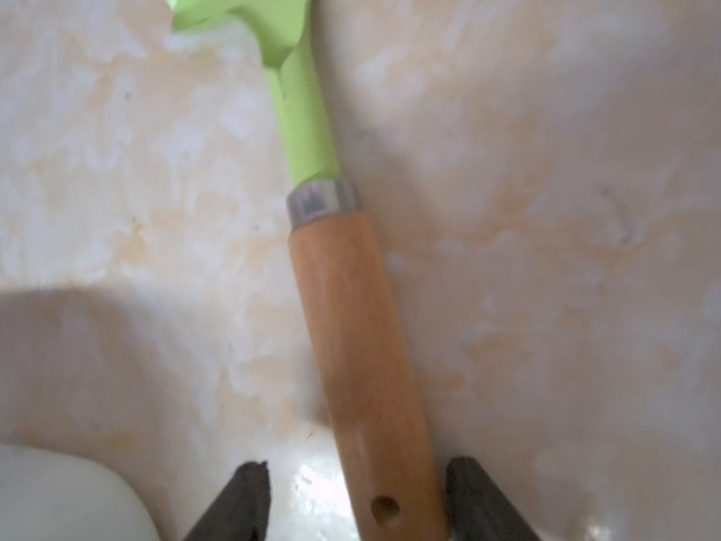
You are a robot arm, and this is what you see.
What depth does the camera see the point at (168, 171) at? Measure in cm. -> ~12.5 centimeters
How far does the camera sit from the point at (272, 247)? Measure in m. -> ~0.113 meters
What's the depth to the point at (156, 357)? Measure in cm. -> ~13.1 centimeters
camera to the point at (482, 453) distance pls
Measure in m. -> ~0.096 meters
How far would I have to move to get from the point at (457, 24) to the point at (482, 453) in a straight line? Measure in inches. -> ~4.1 inches
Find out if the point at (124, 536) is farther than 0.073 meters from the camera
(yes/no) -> yes
